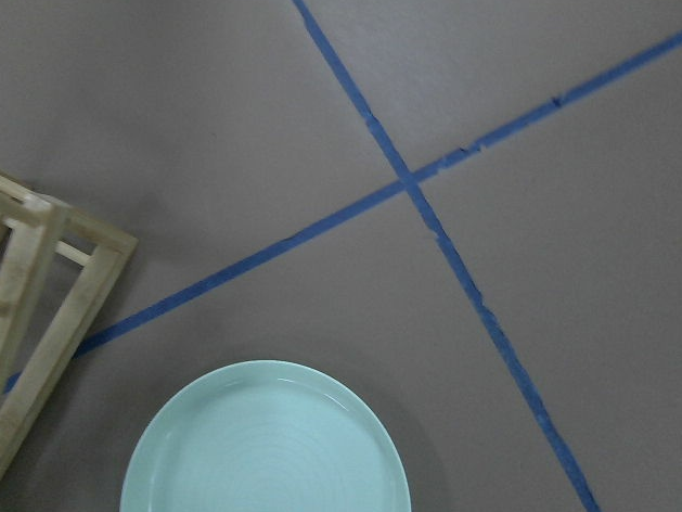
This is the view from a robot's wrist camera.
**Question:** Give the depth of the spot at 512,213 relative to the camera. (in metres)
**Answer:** 0.369 metres.

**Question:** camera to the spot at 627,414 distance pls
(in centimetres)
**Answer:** 33.8 centimetres.

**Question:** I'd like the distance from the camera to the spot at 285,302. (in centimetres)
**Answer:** 37.1 centimetres.

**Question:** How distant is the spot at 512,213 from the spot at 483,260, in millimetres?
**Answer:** 42 millimetres.

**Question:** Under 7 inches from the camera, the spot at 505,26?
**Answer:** Nope.

